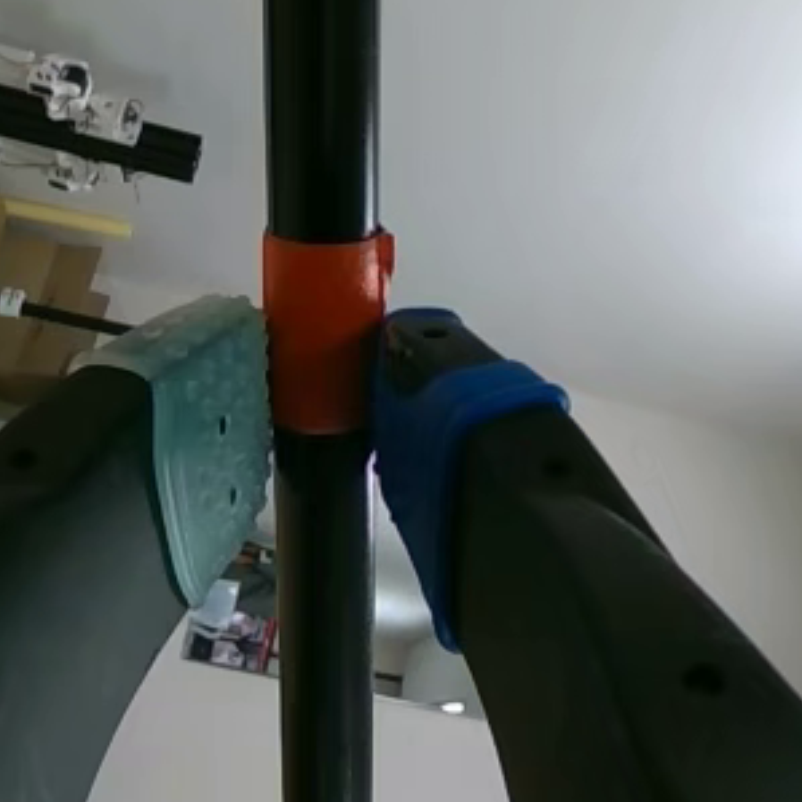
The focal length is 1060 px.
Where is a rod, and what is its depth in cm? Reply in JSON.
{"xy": [317, 25], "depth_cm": 9.6}
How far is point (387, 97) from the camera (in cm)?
175.2
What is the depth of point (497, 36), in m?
1.575
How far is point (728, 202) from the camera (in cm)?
185.4
